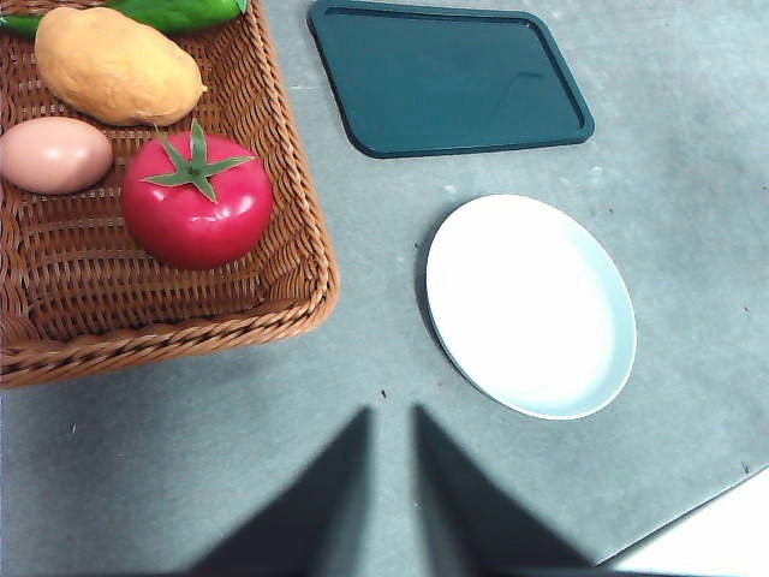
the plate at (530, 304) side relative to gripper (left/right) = right
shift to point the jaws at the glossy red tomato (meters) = left: 0.105, then up: 0.010
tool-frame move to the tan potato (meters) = left: 0.162, then up: 0.079, then forward: 0.241
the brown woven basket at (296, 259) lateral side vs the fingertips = left
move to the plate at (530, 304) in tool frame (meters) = right: 0.110, then down: 0.096, then forward: 0.305
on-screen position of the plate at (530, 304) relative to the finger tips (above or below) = above
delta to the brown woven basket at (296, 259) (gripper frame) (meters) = left: 0.061, then down: 0.029, then forward: 0.216
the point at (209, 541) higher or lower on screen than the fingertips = lower
